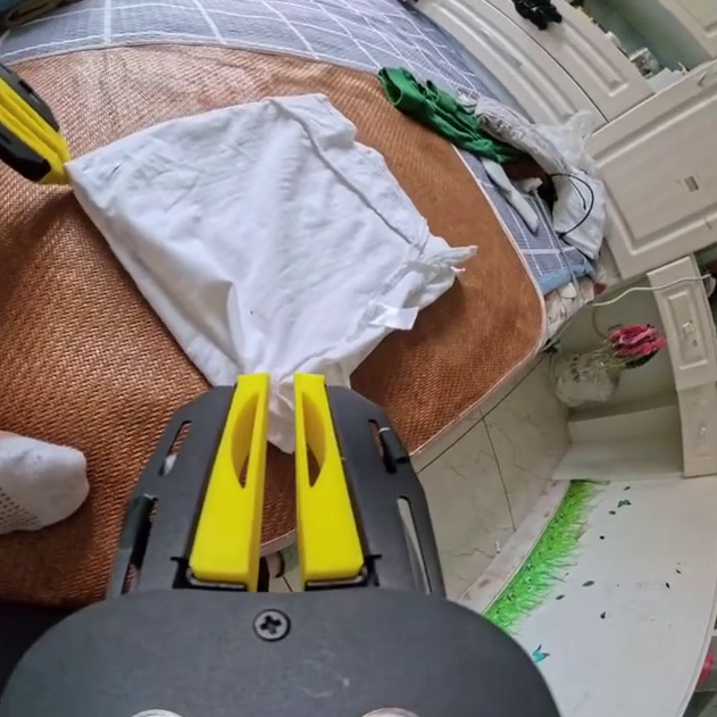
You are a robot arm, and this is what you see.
[INFO] depth to point [177, 265]: 27.6 centimeters
[INFO] more distant of point [458, 510] / point [428, 344]: Point [458, 510]
[INFO] which farther point [65, 563] vs point [277, 241]: Point [277, 241]
[INFO] deeper of point [224, 368] and point [538, 467]: Point [538, 467]
[INFO] point [538, 467] → point [428, 344] length: 185.2 centimeters
